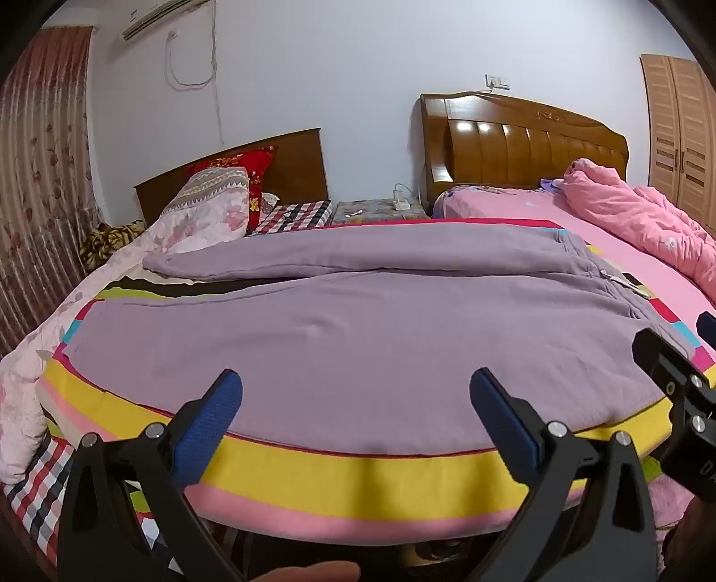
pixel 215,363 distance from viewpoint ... 258mm
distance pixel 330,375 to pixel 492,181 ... 1598mm
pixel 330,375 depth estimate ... 237mm
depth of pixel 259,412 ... 205mm
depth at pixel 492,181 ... 1390mm
